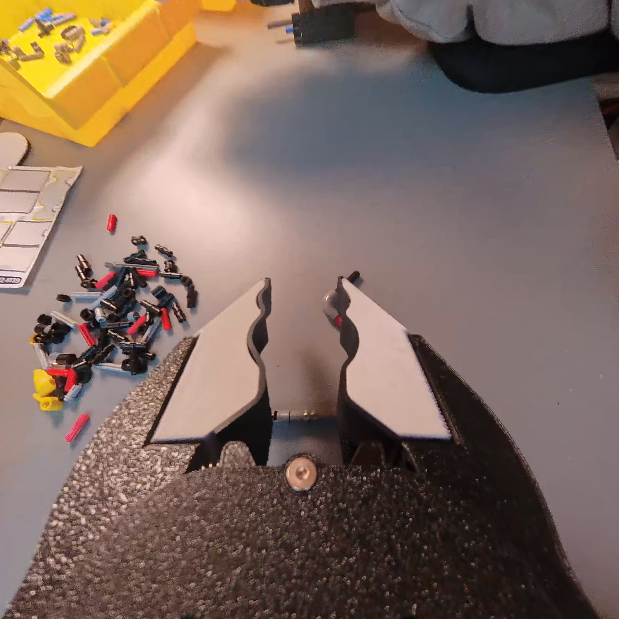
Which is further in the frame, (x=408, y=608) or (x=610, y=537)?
(x=610, y=537)

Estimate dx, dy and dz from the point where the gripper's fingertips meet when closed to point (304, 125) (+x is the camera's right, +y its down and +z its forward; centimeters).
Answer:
(-0.5, -15.6, 8.7)

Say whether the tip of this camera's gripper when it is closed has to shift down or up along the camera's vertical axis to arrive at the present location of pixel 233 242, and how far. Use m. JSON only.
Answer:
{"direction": "up", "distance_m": 0.038}

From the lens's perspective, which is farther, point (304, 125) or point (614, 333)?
point (304, 125)

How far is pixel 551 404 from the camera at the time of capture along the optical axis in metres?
0.143

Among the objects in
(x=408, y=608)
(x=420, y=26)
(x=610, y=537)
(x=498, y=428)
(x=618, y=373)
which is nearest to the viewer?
(x=408, y=608)

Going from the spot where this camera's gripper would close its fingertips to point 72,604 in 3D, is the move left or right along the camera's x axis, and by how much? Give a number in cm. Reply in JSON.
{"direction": "left", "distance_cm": 3.4}

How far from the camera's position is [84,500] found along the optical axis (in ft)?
0.168

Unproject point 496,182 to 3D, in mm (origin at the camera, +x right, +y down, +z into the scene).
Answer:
(142, -97, 198)

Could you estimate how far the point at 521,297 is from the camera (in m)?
0.166

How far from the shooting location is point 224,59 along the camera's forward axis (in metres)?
0.288

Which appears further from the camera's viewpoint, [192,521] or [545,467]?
[545,467]

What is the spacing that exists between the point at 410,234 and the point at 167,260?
0.180 m

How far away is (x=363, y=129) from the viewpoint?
230 mm

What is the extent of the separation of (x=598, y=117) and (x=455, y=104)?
0.109 metres

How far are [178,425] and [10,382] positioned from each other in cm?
20.8

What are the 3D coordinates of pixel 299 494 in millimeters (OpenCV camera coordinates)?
(-2, 35, 50)

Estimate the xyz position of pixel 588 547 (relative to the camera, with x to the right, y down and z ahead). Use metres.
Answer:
(0.130, 0.111, 0.121)

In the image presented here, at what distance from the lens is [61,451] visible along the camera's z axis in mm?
159

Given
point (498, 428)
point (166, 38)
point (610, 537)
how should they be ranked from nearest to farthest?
point (498, 428) → point (610, 537) → point (166, 38)

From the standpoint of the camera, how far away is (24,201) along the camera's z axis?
0.235 meters

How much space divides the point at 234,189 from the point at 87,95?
14.9 cm

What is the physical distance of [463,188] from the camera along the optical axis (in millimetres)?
199

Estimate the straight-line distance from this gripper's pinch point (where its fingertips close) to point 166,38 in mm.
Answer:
308

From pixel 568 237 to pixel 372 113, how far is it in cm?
18.6

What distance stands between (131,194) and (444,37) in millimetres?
296

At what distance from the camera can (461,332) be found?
0.530 feet
